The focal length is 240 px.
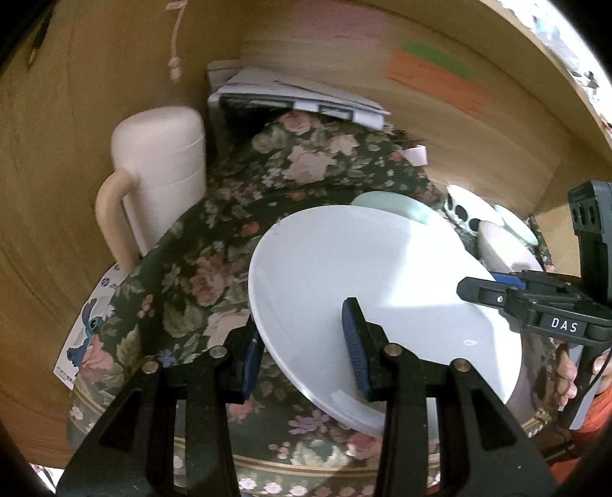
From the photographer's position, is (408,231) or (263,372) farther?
(408,231)

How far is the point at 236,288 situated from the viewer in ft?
0.655

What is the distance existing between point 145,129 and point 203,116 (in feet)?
0.566

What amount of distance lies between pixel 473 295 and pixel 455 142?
373mm

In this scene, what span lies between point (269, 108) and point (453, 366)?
276mm

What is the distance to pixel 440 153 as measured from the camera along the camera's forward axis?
1.275 feet

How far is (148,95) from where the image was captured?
14.6 centimetres

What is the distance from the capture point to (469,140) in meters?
0.354

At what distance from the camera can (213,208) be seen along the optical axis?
208 millimetres

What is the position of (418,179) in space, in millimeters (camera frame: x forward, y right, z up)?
(338, 183, 108)

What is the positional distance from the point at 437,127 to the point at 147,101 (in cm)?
45.8

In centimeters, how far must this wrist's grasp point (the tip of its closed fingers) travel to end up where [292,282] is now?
1.6

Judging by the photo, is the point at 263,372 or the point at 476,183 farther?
the point at 476,183

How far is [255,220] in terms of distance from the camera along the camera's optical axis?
10.85 inches

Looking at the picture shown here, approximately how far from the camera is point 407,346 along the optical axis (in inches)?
4.79

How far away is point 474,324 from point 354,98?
29.2 centimetres

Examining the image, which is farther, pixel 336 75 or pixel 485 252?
pixel 336 75

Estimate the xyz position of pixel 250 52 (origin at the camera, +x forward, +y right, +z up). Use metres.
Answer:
(0.299, -0.096, 0.339)

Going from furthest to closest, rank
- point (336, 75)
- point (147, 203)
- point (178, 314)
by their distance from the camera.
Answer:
point (336, 75), point (178, 314), point (147, 203)

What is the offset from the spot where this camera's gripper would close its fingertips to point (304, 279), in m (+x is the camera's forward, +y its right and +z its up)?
(0.006, 0.000, 0.015)

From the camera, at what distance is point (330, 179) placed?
1.003 feet

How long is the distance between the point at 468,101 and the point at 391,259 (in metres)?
0.394

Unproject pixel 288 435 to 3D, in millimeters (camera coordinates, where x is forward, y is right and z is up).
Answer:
(125, -12, -134)

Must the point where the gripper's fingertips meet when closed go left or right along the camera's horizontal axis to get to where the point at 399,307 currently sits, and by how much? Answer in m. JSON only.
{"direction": "right", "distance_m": 0.064}

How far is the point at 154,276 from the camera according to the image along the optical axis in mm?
142

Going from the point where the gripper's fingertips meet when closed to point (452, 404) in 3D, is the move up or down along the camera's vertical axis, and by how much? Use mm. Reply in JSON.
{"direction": "down", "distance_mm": 17}

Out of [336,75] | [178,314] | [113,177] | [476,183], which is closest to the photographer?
[113,177]
